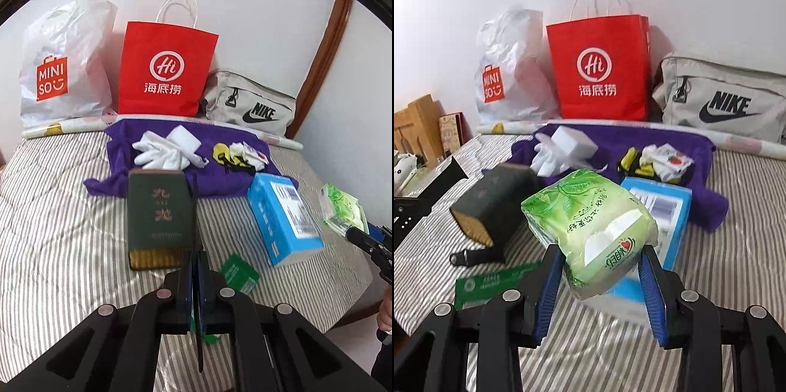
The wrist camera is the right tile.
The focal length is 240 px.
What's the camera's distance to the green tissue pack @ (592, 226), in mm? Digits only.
118
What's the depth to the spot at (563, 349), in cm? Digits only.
19.6
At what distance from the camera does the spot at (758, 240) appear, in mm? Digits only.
255
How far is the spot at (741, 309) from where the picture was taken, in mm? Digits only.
192
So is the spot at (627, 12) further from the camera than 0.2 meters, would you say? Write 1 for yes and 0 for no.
1
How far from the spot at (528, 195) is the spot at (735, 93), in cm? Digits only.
45.2
